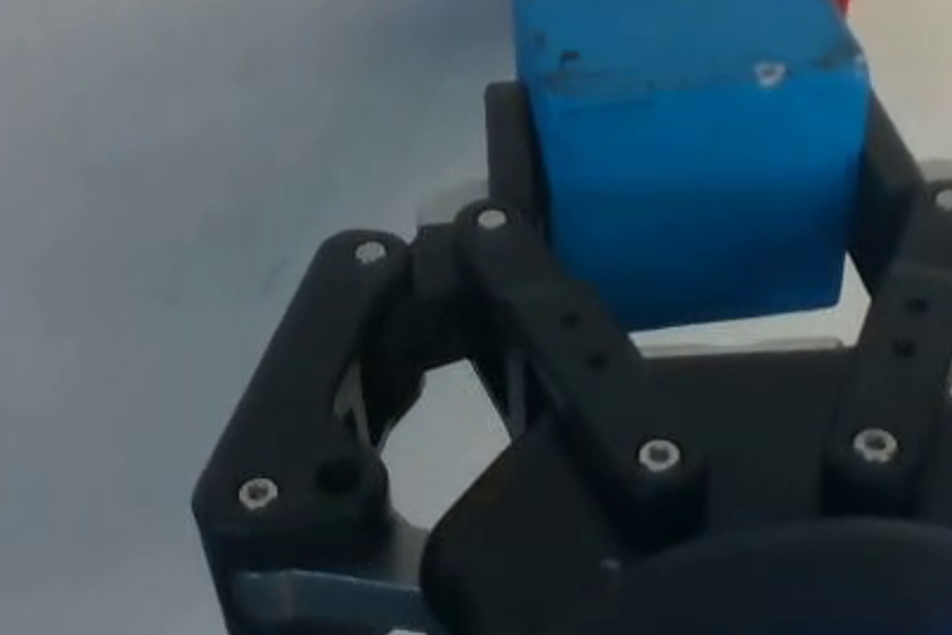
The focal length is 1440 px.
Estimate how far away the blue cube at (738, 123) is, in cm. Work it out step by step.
Actual size ≈ 4.6 cm
Edges: (541, 148), (868, 107)
Size in pixels = sqrt((868 - 541)^2 + (148 - 107)^2) = 330 px
Depth = focal length * actual size / size in pixels = 1440 * 4.6 / 330 = 20.1 cm
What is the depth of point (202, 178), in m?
0.36
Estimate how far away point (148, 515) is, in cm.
43.1
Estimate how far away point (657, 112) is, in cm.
19.9
